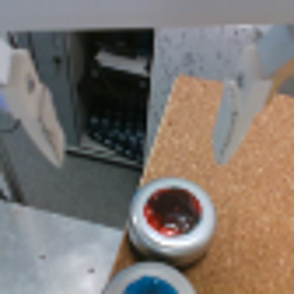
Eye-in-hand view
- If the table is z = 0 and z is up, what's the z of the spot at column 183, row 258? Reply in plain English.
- Its height is 2.7cm.
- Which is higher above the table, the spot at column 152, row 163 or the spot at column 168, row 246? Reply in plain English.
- It's the spot at column 168, row 246.
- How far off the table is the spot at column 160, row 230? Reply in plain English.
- Its height is 4.0cm.
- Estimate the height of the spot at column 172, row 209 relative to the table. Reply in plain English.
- Its height is 4.2cm.
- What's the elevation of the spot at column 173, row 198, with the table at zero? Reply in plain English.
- Its height is 4.2cm.
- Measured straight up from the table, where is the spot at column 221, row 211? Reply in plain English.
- Its height is 0.0cm.
